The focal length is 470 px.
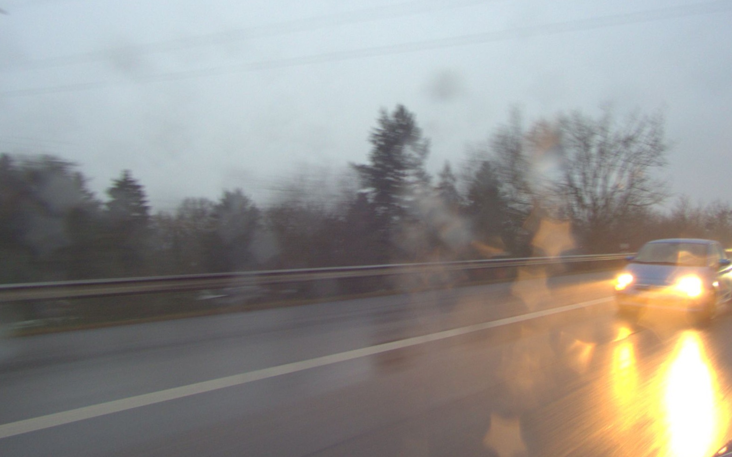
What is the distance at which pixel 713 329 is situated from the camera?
8298 millimetres

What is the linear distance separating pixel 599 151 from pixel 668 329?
30833 mm

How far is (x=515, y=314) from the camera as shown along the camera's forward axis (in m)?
8.92

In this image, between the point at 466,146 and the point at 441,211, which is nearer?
the point at 441,211

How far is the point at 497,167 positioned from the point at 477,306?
18.5 meters

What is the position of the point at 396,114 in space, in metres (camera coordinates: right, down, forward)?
(0.17, -0.61, 2.62)

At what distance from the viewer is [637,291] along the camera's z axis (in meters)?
9.49

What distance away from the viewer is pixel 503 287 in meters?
13.8

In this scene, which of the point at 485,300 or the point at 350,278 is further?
the point at 350,278

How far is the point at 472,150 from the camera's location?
37.2 metres

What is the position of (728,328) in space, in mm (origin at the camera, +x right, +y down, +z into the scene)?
(5897, 1582, 7874)

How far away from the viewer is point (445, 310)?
937 cm

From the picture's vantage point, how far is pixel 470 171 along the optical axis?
3349 centimetres

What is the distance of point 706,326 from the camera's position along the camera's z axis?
8122mm

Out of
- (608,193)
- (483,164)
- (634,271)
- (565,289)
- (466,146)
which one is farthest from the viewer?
(608,193)

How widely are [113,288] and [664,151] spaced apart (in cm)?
3932

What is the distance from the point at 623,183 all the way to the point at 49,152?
46.5m

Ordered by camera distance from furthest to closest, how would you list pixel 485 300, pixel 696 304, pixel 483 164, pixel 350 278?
pixel 483 164
pixel 350 278
pixel 485 300
pixel 696 304

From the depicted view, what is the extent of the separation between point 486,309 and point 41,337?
116ft

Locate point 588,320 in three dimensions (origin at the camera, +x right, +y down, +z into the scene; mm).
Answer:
(3977, 1589, 8531)

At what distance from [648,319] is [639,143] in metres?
34.8

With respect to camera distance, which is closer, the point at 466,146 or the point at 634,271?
the point at 634,271

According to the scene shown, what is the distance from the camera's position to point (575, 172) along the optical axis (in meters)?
33.9
